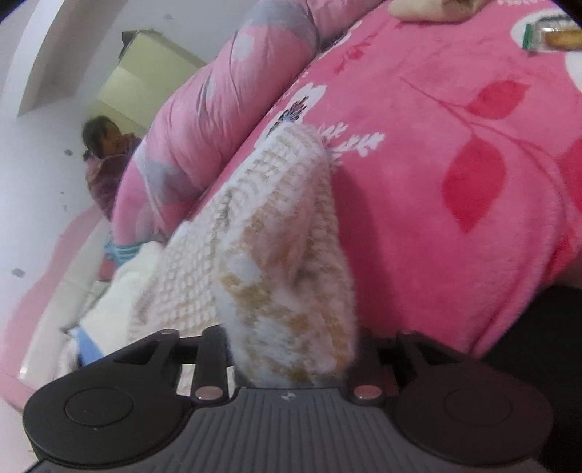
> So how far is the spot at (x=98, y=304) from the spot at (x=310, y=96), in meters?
Approximately 0.85m.
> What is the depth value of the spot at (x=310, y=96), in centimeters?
Roughly 48cm from the viewpoint.
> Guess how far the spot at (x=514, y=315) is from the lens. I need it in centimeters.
Approximately 7cm.
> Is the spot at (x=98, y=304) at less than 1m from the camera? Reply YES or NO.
YES
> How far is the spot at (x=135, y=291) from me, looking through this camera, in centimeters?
Estimated at 66cm.
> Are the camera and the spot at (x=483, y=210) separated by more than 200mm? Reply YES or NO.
NO
